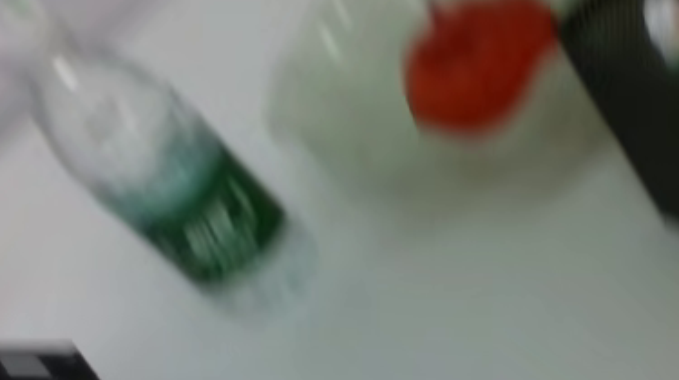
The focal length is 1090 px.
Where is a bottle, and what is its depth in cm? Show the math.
Pixel: (140, 149)
Edge pixels: (96, 197), (188, 105)
Size in the image = √((188 − 96)² + (197 − 105)²) = 130 px
Physical size ≈ 5.6 cm
Distance = focal length × physical size / size in the image = 1090 × 5.6 / 130 = 47.0 cm
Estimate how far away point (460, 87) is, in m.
0.502
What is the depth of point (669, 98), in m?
0.346
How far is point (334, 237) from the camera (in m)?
0.551
